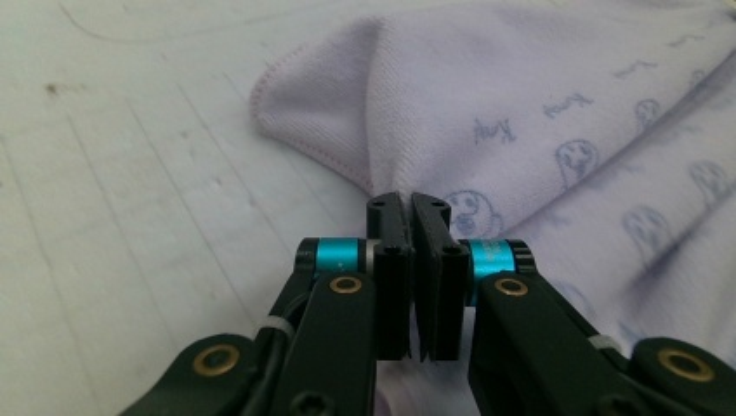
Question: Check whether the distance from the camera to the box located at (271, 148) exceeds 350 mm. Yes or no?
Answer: Not in view

Question: Find out if the lilac towel located at (556, 111) is farther than 75 mm from the camera
Yes or no?
Answer: Yes

